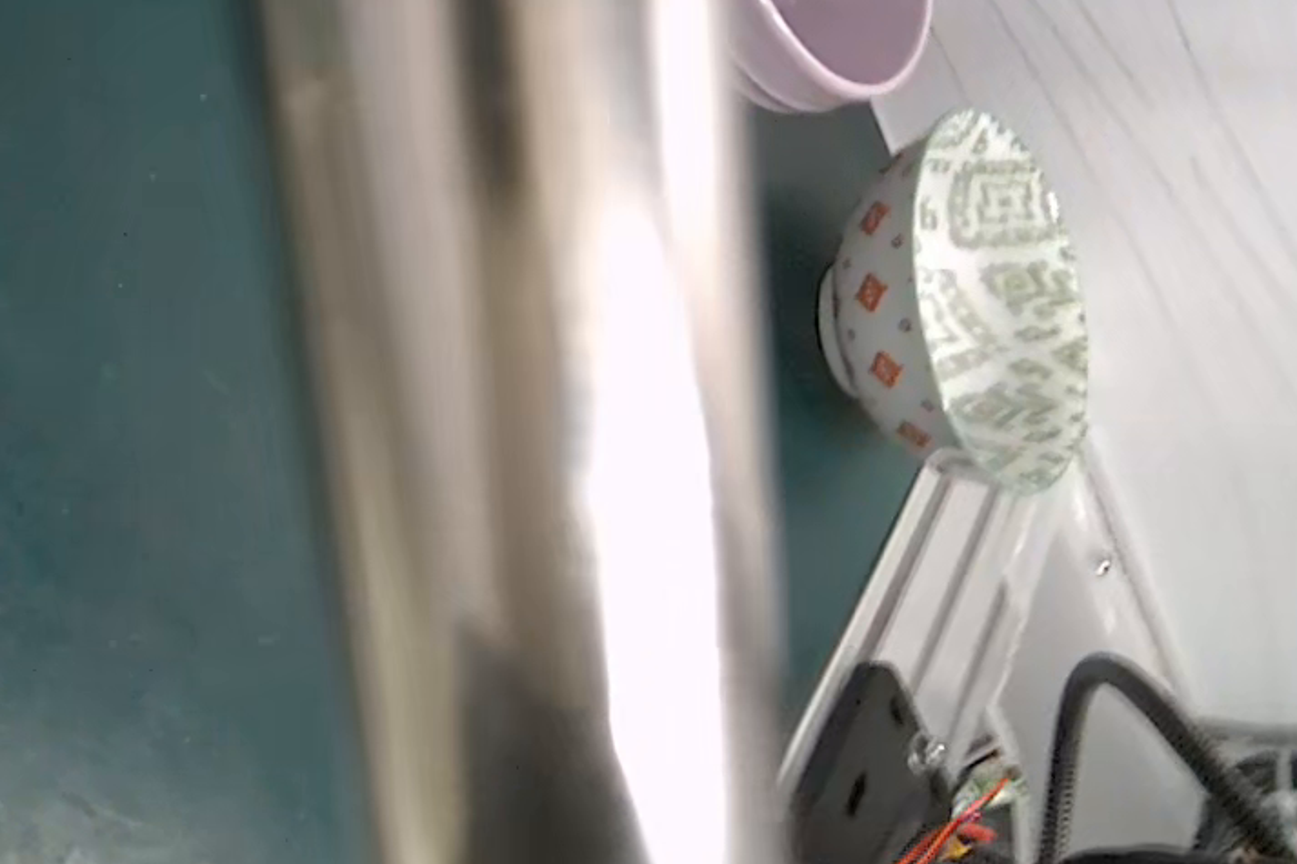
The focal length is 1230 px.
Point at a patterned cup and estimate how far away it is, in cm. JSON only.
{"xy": [954, 321], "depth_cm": 37.3}
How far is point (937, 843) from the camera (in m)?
0.41
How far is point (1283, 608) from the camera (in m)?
0.56
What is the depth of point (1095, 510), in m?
0.56
